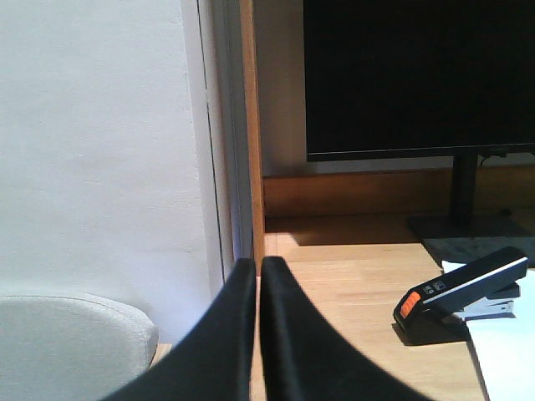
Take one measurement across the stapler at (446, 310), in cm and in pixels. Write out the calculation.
Physical size ≈ 13.7 cm
Opposite edges: (403, 329), (521, 278)
Size in pixels = √((521 − 403)² + (329 − 278)²) = 129 px
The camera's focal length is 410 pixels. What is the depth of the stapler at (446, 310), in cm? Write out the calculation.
Distance = focal length × physical size ÷ size in pixels = 410 × 13.7 ÷ 129 = 43.5 cm
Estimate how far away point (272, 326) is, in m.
0.086
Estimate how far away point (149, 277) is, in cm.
59.0
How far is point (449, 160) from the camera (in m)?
0.774
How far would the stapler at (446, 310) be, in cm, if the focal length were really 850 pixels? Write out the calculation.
Distance = focal length × physical size ÷ size in pixels = 850 × 13.7 ÷ 129 = 90.3 cm
